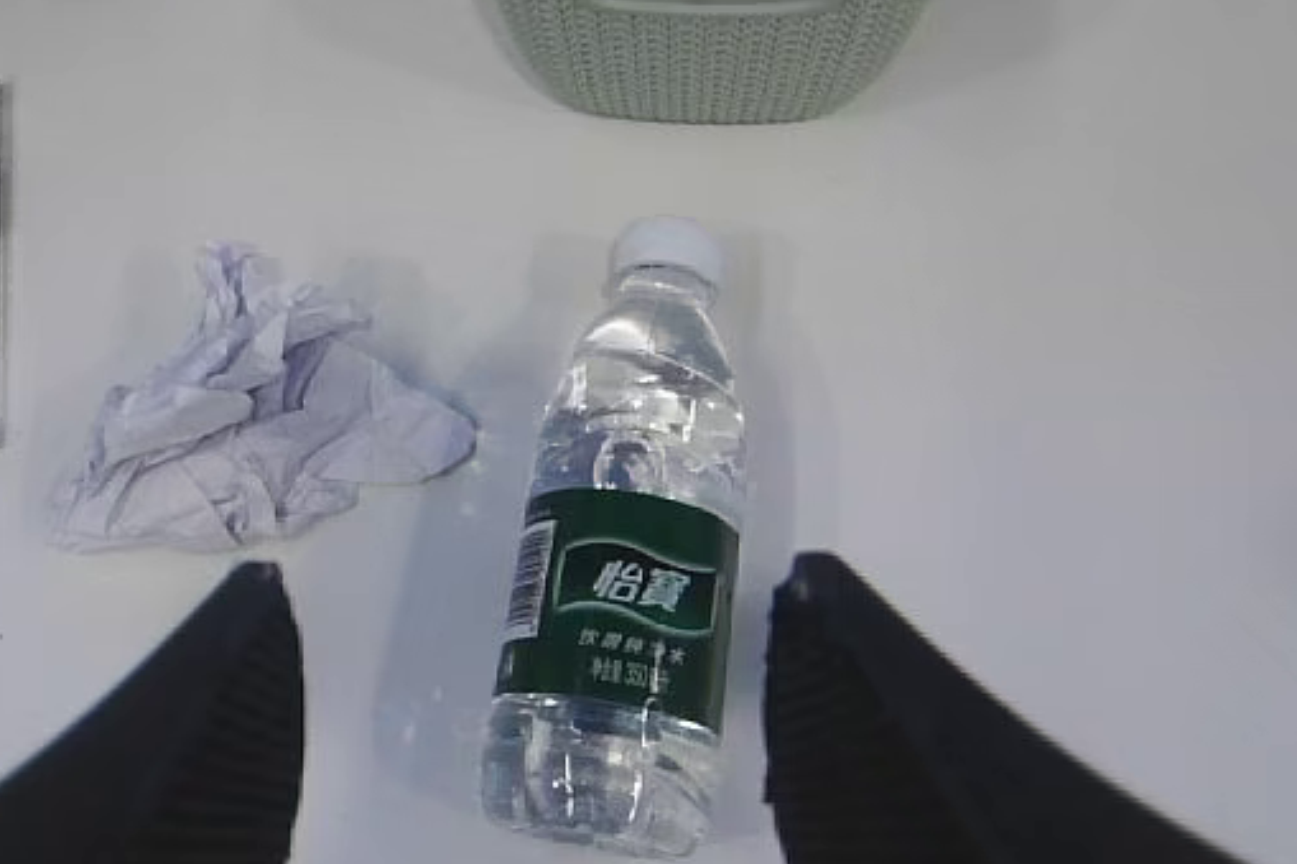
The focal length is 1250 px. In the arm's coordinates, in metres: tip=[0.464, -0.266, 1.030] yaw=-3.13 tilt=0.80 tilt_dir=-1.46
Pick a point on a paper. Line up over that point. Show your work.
Paper: at (240, 447)
Going straight down, the gripper lands at: (596, 729)
Offset right in the image ≈ -0.104 m
Offset up in the image ≈ 0.084 m
Image right, in the arm's axes = (cos(yaw), sin(yaw)) = (cos(-3.13), sin(-3.13)) = (-1.000, -0.012)
Image up, in the arm's axes = (-sin(yaw), cos(yaw)) = (0.012, -1.000)
Move = offset right × image right + offset up × image up = -0.104 × (-1.000, -0.012) + 0.084 × (0.012, -1.000) = (0.105, -0.083) m
Target = tip + move = (0.464, -0.266) + (0.105, -0.083) = (0.569, -0.349) m
Distance to move = √(0.105² + (-0.083)²) = 0.134 m
Lined up to begin with (within 0.02 m)? 0.134 ≥ 0.02, so no
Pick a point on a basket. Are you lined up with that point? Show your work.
Basket: at (714, 26)
Going straight down, the gripper lands at: (596, 729)
Offset right in the image ≈ 0.041 m
Offset up in the image ≈ 0.200 m
Image right, in the arm's axes = (cos(yaw), sin(yaw)) = (cos(-3.13), sin(-3.13)) = (-1.000, -0.012)
Image up, in the arm's axes = (-sin(yaw), cos(yaw)) = (0.012, -1.000)
Move = offset right × image right + offset up × image up = 0.041 × (-1.000, -0.012) + 0.200 × (0.012, -1.000) = (-0.039, -0.200) m
Target = tip + move = (0.464, -0.266) + (-0.039, -0.200) = (0.425, -0.466) m
Distance to move = √((-0.039)² + (-0.200)²) = 0.204 m
Lined up (within 0.02 m)? 0.204 ≥ 0.02, so no
